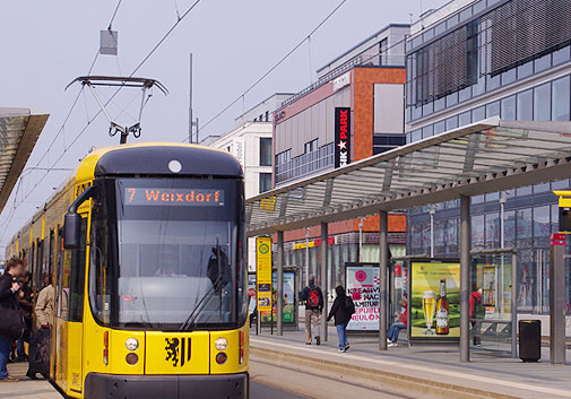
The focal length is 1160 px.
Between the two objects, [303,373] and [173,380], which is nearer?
[173,380]

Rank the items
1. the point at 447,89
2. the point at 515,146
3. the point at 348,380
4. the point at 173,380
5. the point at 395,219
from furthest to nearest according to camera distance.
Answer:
the point at 395,219, the point at 447,89, the point at 348,380, the point at 515,146, the point at 173,380

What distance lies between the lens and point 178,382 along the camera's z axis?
40.8ft

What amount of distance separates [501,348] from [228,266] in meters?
12.4

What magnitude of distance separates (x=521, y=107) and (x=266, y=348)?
981 inches

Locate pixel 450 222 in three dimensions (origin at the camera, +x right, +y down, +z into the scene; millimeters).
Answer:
(8035, 1102, 56371)

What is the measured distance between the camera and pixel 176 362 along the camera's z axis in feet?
41.1

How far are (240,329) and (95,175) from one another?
2419mm

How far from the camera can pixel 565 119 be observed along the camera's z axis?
148ft

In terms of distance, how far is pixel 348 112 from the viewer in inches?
2689

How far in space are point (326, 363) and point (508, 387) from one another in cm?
653

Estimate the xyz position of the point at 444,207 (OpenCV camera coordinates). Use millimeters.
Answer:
(7785, 388, 56577)

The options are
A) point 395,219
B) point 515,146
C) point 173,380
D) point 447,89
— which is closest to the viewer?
point 173,380

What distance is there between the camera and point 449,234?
2222 inches

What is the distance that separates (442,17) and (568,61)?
12467 mm

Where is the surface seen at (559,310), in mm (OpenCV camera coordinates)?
(5060, 2049, 21380)

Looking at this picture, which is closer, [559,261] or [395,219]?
[559,261]

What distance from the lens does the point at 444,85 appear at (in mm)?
56649

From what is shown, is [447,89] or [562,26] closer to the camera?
[562,26]

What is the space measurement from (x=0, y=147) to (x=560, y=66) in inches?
1175

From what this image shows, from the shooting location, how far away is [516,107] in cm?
4980

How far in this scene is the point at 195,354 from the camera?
1259cm

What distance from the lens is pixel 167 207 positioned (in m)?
13.0
